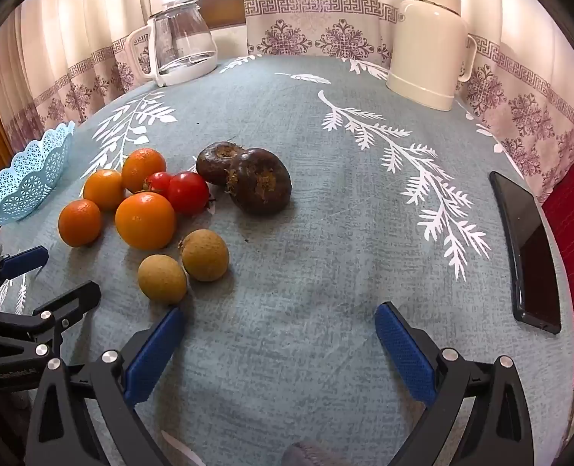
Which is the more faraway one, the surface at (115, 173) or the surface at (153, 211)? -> The surface at (115, 173).
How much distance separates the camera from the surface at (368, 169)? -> 17.5 cm.
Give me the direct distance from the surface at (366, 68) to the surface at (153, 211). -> 48.3 cm.
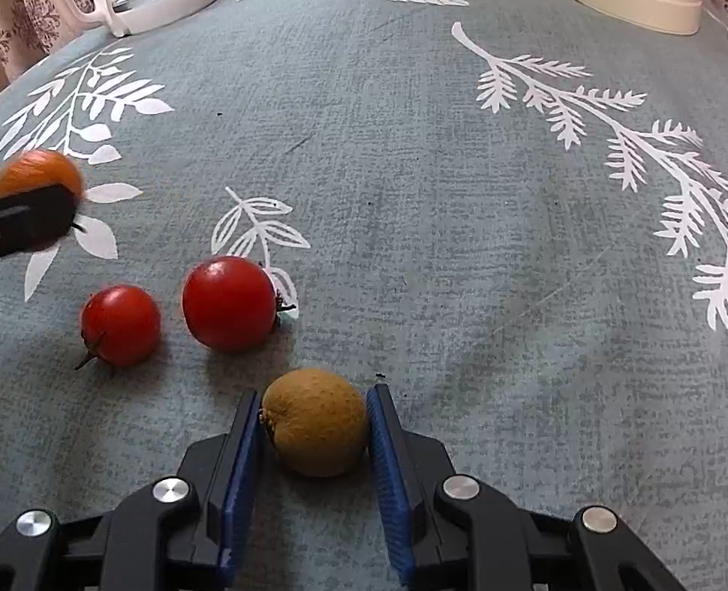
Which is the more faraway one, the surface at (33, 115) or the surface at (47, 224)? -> The surface at (33, 115).
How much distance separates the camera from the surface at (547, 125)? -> 19.3 cm.
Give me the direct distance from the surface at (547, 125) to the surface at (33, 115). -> 38.5 cm.
